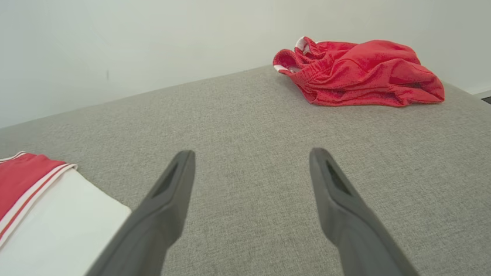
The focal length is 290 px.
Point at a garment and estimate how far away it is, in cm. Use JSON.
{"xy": [370, 73], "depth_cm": 30.3}
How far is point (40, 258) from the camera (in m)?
0.202
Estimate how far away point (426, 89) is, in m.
0.317
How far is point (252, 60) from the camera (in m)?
0.627
